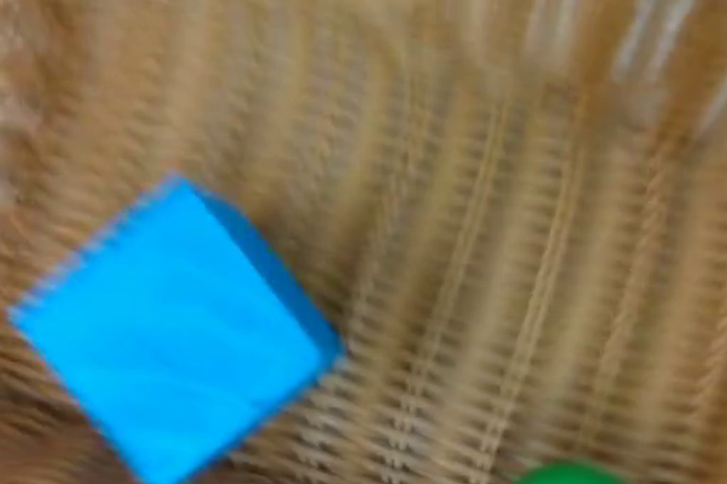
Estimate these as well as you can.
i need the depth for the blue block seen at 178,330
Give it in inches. Roughly 7.7 inches from the viewpoint.
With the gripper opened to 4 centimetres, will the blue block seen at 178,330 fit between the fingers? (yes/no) No
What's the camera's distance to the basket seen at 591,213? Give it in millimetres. Estimated at 254 millimetres.
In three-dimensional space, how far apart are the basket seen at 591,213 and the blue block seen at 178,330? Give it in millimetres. Somewhere around 123 millimetres.
